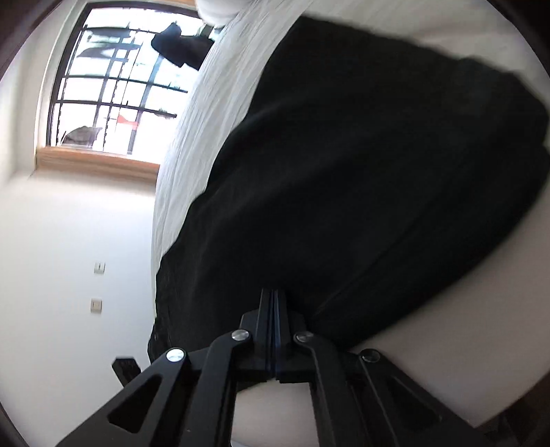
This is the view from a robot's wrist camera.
Seen from the camera, of the spot at pixel (112,226) and the spot at pixel (357,343) the further one is the spot at pixel (112,226).
The camera's distance to the spot at pixel (298,336) comes out to 7.8 centimeters.
The segment joining the spot at pixel (256,375) and the spot at pixel (112,226) has a length of 202.0 centimeters.
The spot at pixel (141,155) lies at roughly 207.3 centimeters from the camera.
